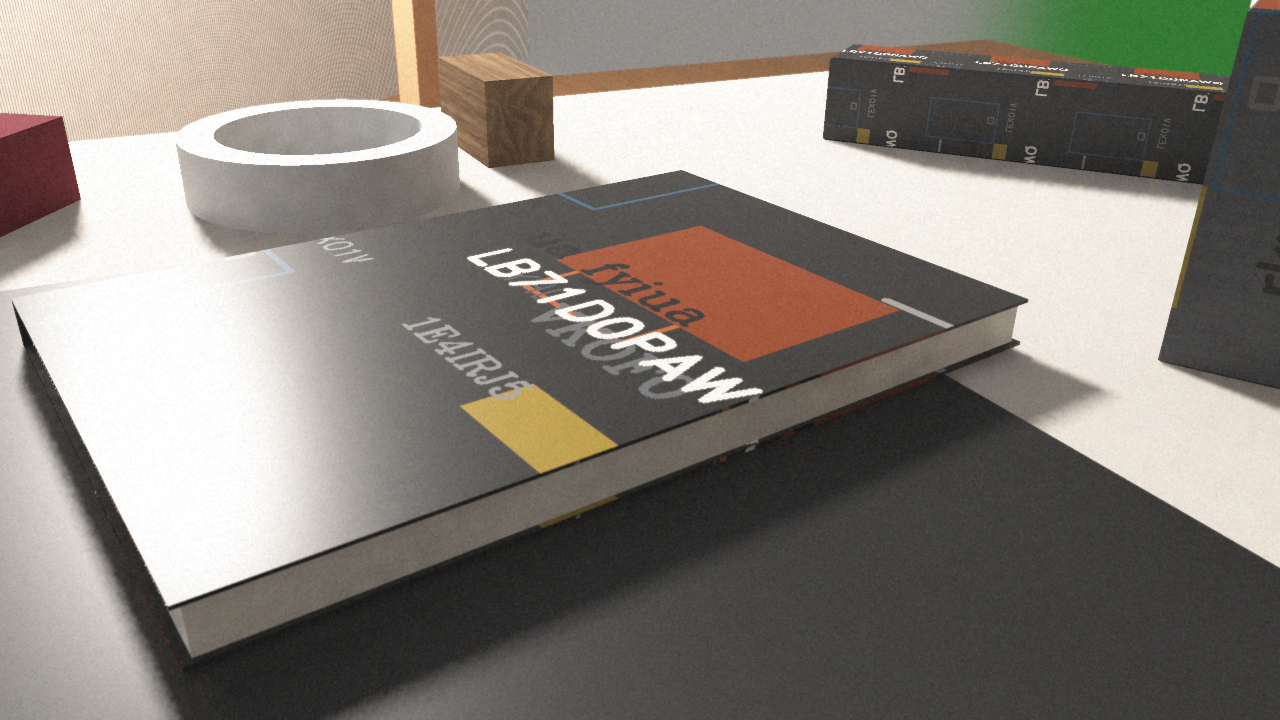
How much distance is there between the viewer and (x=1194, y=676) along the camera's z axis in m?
0.172

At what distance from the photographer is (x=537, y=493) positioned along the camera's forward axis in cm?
20.2

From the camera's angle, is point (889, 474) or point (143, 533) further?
point (889, 474)

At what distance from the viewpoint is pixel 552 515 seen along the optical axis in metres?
0.207

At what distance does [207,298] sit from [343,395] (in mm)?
71

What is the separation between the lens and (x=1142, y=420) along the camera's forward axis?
0.830 ft

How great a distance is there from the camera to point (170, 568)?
17.1cm

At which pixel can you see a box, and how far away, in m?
(1026, 110), 0.452 m

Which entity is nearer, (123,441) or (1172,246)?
(123,441)

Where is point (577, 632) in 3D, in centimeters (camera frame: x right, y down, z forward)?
(-1.1, 4.6, 17.9)

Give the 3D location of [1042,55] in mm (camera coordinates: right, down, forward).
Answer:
(2092, -1583, 5476)

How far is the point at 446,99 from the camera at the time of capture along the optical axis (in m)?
0.473

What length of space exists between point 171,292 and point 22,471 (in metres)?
0.068

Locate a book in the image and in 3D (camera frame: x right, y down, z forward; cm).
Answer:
(465, 384), at (-3.8, 0.5, 23.1)

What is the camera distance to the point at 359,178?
0.362 metres

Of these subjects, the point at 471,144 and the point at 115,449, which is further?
the point at 471,144

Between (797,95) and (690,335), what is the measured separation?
0.362 m

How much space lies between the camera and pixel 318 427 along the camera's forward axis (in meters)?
0.213

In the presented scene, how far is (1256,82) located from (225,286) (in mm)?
261
